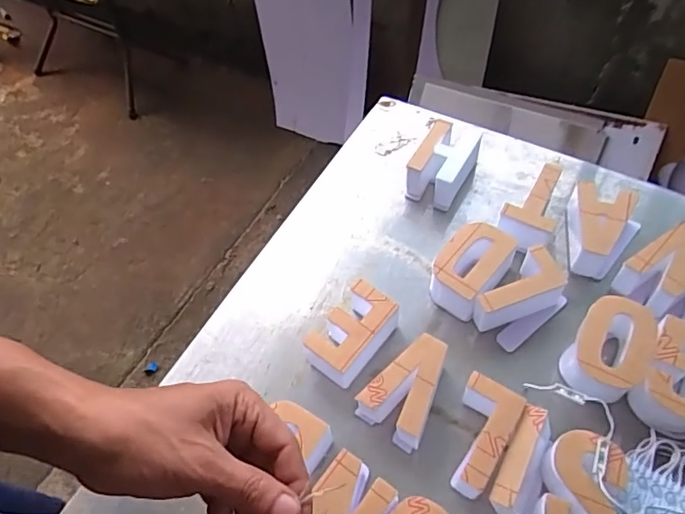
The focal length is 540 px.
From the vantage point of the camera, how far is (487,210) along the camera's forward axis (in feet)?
1.981

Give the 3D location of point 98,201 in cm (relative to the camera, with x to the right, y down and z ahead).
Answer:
(-79.0, -17.9, 174.0)

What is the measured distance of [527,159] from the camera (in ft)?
2.089

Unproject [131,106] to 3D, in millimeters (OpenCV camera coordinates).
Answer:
(-772, -553, 1974)

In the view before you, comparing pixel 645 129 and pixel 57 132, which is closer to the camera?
pixel 645 129

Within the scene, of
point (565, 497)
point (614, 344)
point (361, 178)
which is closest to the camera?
point (565, 497)

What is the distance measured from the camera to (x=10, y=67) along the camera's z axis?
2.287m

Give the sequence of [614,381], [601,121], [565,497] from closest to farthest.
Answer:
[565,497]
[614,381]
[601,121]

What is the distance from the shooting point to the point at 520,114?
1.330 metres

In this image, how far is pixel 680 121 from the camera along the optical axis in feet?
3.867

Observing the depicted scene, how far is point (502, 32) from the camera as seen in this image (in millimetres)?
1247

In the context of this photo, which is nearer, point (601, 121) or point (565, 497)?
point (565, 497)

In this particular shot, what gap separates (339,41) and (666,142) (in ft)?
3.063

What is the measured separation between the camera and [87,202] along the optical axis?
5.709 feet

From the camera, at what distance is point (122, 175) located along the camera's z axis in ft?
5.868

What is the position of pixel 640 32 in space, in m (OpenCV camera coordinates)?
(0.627, -0.473, 1.133)

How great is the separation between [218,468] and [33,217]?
68.15 inches

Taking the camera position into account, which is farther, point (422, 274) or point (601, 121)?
point (601, 121)

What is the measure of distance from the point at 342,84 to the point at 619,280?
1.347m

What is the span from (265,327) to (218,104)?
152.2 centimetres

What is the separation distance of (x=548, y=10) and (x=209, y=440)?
1.207 m

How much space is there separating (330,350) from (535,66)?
3.534 feet

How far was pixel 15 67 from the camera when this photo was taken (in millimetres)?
2294
